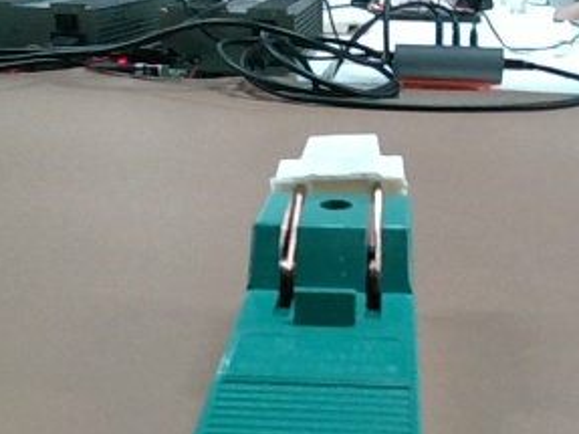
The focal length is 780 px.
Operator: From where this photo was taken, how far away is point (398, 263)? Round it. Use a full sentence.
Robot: Relative to the camera, point (398, 263) sits at a depth of 20 cm.
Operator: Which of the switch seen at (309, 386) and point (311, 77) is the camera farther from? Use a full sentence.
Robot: Between point (311, 77) and the switch seen at (309, 386), the one that lies farther from the camera is point (311, 77).
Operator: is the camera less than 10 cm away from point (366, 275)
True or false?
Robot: False.
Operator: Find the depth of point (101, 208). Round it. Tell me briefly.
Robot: The range from the camera to point (101, 208) is 36 cm.
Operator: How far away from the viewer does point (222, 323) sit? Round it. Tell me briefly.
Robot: The camera is separated from point (222, 323) by 25 cm.
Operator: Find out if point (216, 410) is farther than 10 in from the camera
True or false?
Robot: False.
